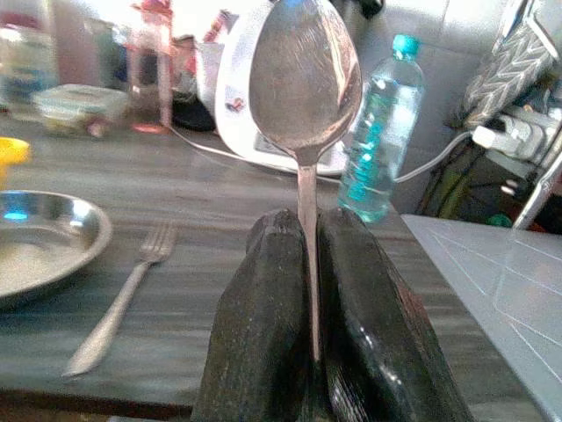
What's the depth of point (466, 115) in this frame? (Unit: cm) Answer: About 70.3 centimetres
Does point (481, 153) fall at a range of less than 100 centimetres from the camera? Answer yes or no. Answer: Yes
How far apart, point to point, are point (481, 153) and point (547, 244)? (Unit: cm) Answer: About 23.4 centimetres
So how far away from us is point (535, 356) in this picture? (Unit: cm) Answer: About 29.3 centimetres
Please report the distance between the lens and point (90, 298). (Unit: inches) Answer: About 10.4 inches
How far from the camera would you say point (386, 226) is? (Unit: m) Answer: About 0.477 metres
